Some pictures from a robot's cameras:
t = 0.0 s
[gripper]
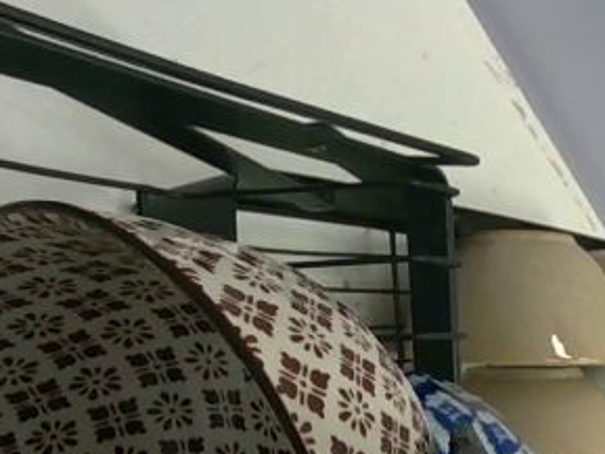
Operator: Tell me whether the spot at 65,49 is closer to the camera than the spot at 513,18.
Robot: Yes
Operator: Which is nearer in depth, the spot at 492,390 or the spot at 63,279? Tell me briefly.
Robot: The nearer one is the spot at 63,279.
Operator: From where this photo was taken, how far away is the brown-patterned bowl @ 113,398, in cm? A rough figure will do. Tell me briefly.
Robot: The brown-patterned bowl @ 113,398 sits about 17 centimeters away.
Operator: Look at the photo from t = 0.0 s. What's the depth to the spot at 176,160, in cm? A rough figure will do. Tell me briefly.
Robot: The depth is 35 centimeters.
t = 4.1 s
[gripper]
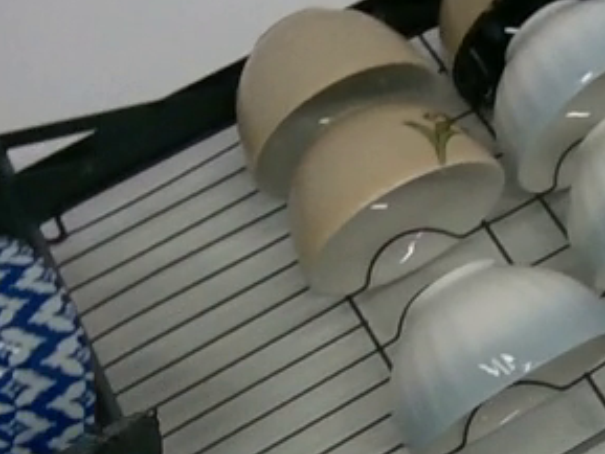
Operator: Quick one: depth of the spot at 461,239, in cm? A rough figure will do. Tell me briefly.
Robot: 48 centimeters, roughly.
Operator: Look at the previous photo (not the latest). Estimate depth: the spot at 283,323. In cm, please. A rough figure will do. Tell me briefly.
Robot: 11 centimeters from the camera.
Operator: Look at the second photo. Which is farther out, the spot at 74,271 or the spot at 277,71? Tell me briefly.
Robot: The spot at 74,271 is the more distant one.
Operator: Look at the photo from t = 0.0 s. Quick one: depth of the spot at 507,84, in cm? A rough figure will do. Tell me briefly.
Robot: The depth is 60 centimeters.
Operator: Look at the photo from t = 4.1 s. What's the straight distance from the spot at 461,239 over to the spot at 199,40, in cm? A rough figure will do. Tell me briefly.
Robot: I get 24 centimeters.
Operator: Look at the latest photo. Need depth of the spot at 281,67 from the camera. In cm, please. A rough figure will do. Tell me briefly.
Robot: Roughly 44 centimeters.
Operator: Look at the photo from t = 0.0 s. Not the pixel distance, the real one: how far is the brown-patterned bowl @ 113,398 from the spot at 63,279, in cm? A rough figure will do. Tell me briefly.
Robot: 3 centimeters
